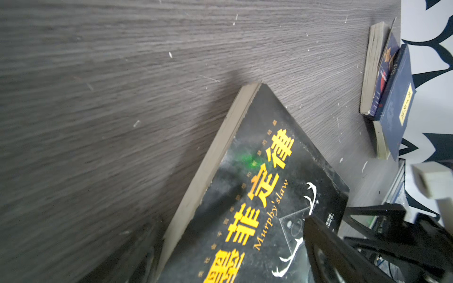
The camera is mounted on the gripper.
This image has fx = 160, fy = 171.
[request] After rotating the photo 90 degrees clockwise, is the navy book @ <390, 118> higher or lower than the black book @ <265, 181>?
[A] lower
[B] higher
[reply] A
[request] Suppose the navy book @ <390, 118> and the black book @ <265, 181> trade spots. Would the navy book @ <390, 118> then be the one farther right in the image?
[A] no
[B] yes
[reply] A
[request] Scanning the photo bottom row first and moving up, which gets encountered later, the black book @ <265, 181> or the navy book @ <390, 118>?
[A] the black book
[B] the navy book
[reply] B
